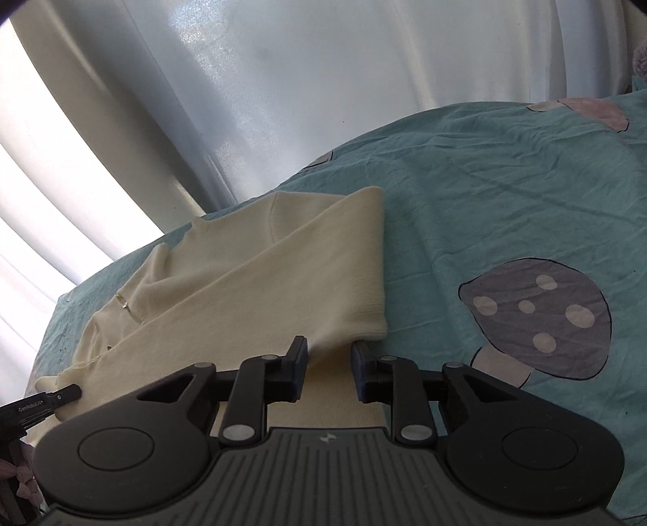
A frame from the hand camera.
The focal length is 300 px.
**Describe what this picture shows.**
A black two-fingered gripper is at a cream-colored garment lying on teal bedding with a mushroom print, with pale curtains behind it and part of another black gripper at the left edge.

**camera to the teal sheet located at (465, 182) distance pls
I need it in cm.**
The camera is separated from the teal sheet located at (465, 182) by 22.3 cm.

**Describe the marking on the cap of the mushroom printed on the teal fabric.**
The dark grayish cap has light-colored spots.

